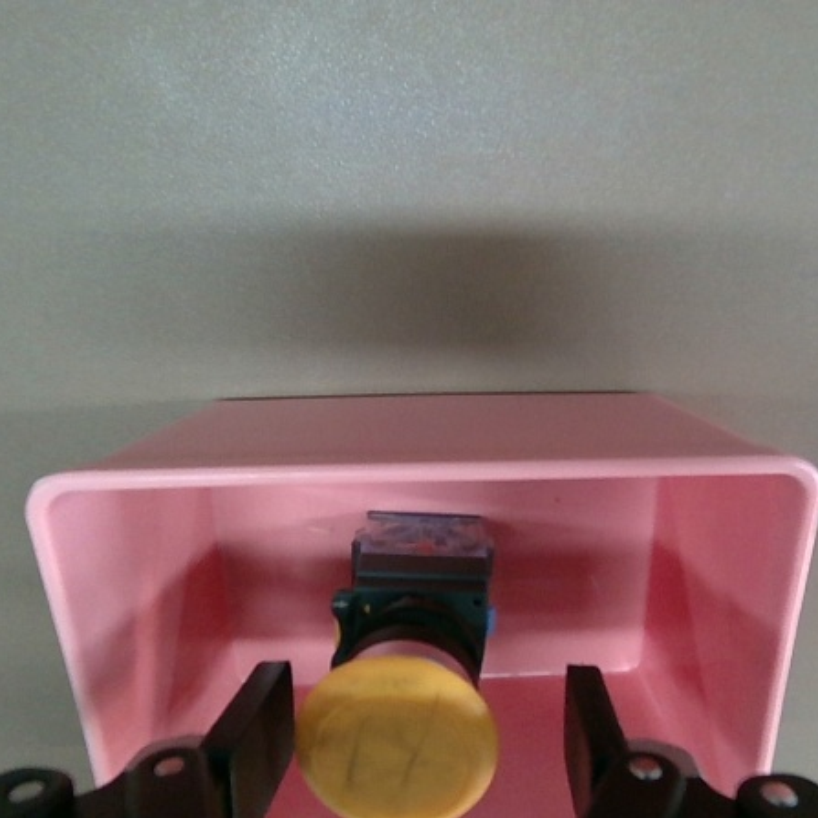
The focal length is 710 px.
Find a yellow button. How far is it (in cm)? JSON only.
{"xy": [396, 732], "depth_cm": 12.9}
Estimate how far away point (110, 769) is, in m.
0.143
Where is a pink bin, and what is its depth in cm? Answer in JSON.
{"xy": [652, 535], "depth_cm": 21.2}
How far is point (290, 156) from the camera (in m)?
0.171
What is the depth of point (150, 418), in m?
0.190
